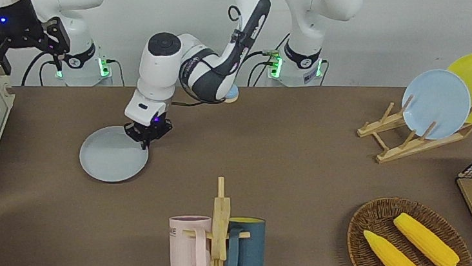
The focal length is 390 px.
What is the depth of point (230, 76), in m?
0.878
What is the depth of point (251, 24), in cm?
83.5
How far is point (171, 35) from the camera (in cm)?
84.0
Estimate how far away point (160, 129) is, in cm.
106.6
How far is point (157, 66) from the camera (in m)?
0.829
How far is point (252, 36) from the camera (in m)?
0.855
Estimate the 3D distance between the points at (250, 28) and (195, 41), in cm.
13.3
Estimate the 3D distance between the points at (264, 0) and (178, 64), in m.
0.224
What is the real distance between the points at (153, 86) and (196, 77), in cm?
9.6
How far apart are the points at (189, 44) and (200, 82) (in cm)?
9.1
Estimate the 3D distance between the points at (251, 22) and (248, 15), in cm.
1.6
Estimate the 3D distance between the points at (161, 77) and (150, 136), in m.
0.246
